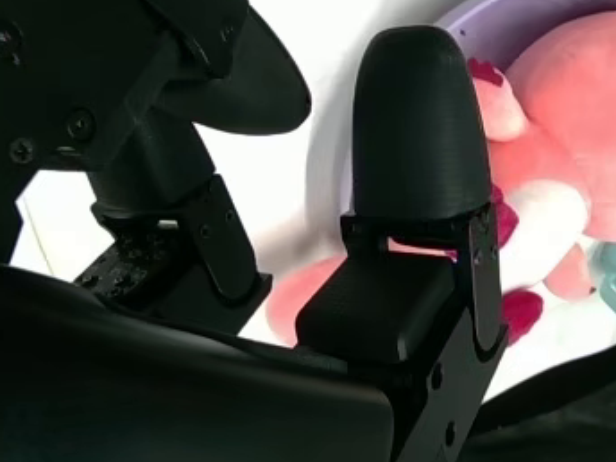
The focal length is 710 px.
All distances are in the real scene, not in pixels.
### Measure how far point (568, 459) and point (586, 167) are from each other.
76.8 cm

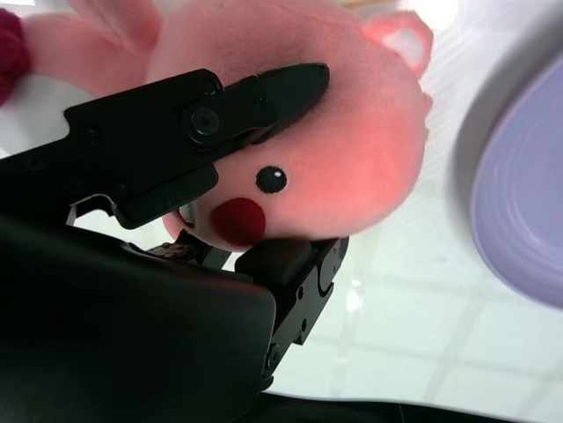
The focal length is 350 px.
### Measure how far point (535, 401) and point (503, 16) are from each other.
34.3 cm

